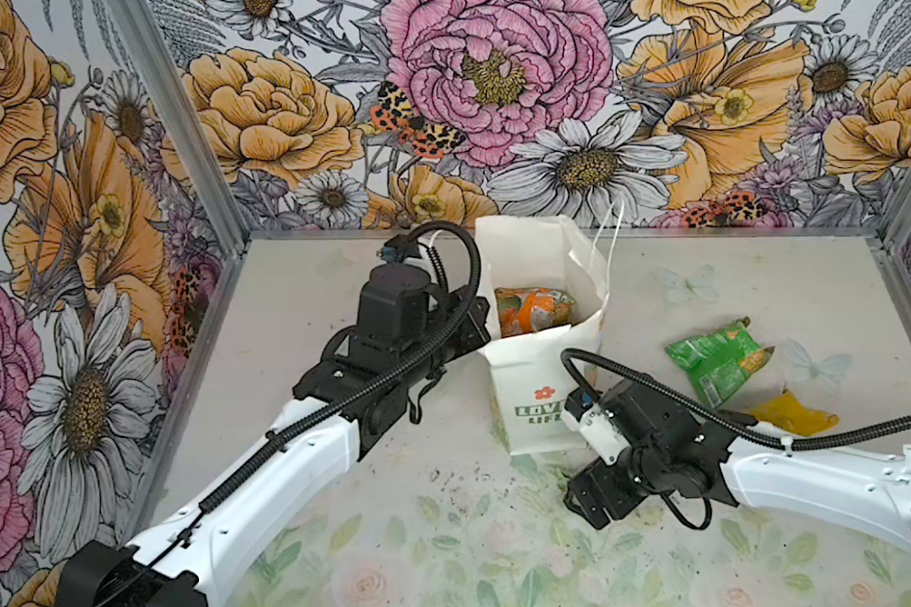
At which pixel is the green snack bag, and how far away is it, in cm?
(724, 363), 100.4 cm
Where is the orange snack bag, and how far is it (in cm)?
(519, 311), 96.2 cm
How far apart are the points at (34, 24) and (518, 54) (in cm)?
58.9
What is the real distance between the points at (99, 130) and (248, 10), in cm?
25.4
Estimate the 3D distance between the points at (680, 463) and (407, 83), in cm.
70.5
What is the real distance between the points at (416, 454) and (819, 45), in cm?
82.3
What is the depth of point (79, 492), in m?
0.85
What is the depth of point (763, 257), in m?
1.22
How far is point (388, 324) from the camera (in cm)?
61.3
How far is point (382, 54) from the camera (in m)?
1.01
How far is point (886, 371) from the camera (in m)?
1.06
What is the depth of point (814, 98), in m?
1.07
